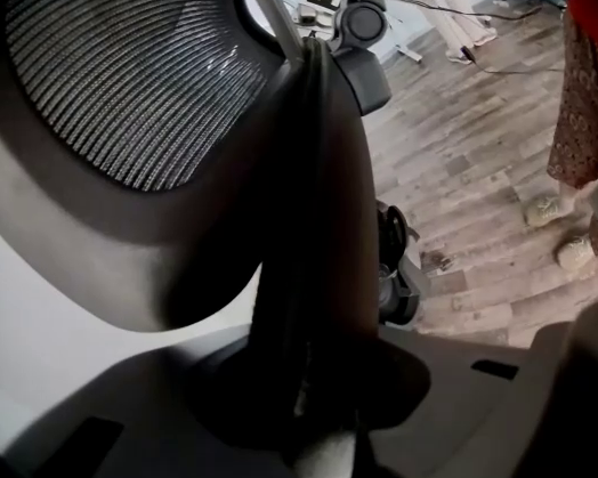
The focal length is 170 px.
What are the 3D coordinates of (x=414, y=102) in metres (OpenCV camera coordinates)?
(0.903, -1.086, 0.977)

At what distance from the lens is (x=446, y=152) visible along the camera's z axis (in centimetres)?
76.0

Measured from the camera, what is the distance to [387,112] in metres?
1.17

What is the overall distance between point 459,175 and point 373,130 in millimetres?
834

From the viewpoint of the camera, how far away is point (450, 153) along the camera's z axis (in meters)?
0.74

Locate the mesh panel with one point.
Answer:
[135,71]

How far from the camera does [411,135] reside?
3.187ft

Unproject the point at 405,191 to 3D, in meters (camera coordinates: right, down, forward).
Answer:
(0.664, -0.301, 0.946)

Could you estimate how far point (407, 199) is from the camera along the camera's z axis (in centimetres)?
92.5

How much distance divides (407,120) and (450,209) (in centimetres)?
80.2

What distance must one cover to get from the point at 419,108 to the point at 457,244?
3.469 ft

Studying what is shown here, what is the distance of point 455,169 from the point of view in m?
0.71

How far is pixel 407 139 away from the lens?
98.5 cm

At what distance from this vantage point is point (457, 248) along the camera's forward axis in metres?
0.66
